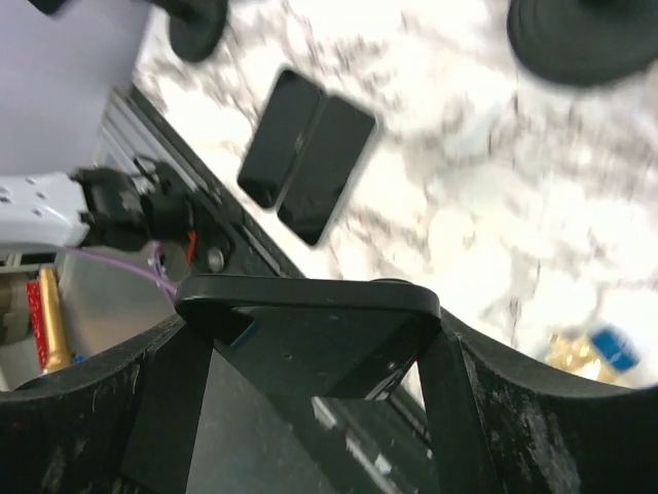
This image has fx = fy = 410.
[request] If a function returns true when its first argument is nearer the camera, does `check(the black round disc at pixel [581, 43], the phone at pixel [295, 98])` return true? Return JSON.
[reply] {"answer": "yes"}
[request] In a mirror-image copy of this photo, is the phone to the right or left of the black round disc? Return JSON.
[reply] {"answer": "right"}
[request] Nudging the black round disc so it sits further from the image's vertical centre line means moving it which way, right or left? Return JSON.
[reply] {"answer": "right"}
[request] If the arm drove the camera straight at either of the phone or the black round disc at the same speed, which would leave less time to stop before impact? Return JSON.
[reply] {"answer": "the black round disc"}
